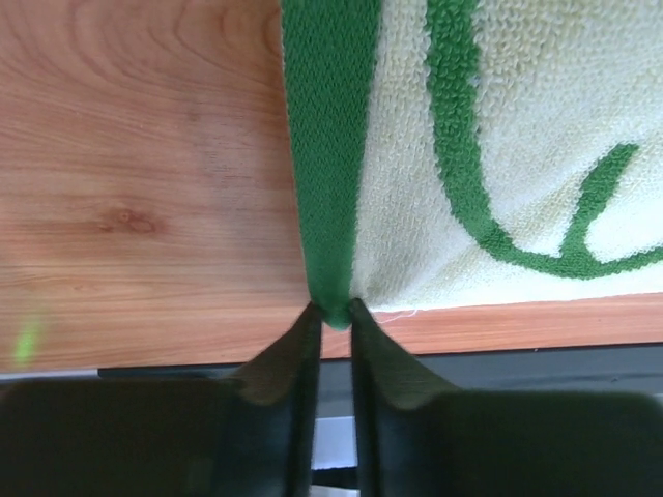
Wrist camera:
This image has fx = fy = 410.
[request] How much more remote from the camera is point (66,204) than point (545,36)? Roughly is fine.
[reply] 29mm
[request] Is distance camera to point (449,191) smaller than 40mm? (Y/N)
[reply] N
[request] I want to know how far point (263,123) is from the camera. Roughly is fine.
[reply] 80mm
